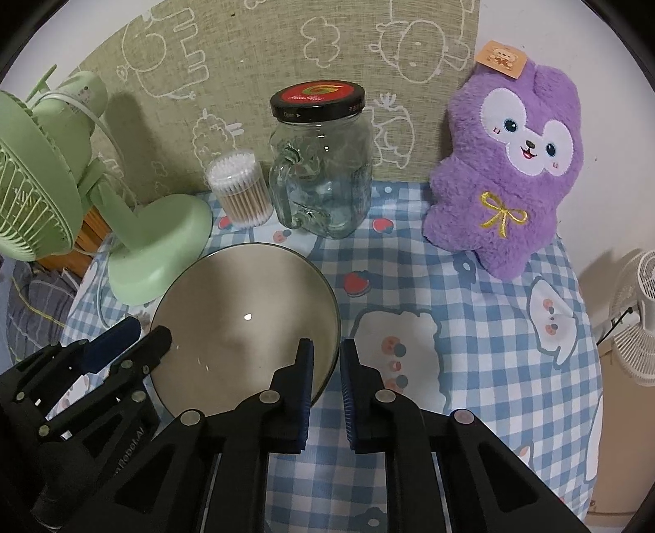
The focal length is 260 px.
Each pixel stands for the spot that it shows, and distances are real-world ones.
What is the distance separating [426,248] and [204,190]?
0.304 meters

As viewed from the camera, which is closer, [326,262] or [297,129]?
[297,129]

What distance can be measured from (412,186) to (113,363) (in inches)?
12.80

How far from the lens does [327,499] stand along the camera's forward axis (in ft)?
0.411

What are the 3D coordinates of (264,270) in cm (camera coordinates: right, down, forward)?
(-4.3, 0.3, 16.8)

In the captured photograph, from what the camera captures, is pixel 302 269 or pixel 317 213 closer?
pixel 302 269

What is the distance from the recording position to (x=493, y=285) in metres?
0.209

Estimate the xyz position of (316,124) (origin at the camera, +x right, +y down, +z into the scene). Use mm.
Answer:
(-7, -98, 157)

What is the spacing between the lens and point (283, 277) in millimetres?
163

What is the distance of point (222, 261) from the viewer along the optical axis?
0.169m

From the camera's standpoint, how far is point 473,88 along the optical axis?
14.9 cm

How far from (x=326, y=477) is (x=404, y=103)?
13.13 inches

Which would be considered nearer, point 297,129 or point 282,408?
point 282,408

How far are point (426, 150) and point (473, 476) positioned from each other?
29.2 cm

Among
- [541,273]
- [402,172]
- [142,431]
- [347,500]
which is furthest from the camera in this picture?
[402,172]

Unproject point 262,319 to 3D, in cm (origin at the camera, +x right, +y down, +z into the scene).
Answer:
(-4.4, 3.5, 16.7)

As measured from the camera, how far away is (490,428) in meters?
0.140

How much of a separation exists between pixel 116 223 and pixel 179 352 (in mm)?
194

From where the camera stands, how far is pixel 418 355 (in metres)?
0.183

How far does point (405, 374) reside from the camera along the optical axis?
17.5 cm

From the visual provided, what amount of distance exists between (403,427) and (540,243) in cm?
21.9

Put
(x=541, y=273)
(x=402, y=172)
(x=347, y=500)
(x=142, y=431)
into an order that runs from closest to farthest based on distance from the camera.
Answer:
(x=142, y=431), (x=347, y=500), (x=541, y=273), (x=402, y=172)

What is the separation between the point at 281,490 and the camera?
0.130 meters
